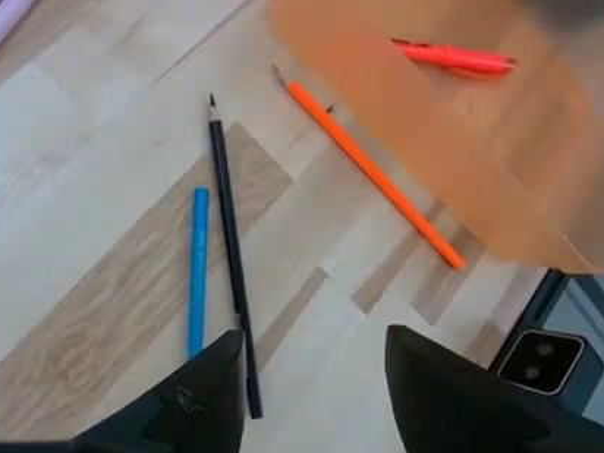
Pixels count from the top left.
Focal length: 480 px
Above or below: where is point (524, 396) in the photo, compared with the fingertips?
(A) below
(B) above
(A) below
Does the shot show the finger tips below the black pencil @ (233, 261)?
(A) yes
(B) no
(A) yes
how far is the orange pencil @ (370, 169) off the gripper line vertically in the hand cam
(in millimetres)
12 mm up
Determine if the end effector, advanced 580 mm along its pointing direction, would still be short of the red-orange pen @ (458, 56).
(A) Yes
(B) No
(B) No
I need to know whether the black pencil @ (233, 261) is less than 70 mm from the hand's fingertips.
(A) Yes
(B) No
(B) No
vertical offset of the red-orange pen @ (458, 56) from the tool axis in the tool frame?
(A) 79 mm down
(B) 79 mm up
(B) 79 mm up
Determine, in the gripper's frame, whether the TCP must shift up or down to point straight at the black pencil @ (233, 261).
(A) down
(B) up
(A) down
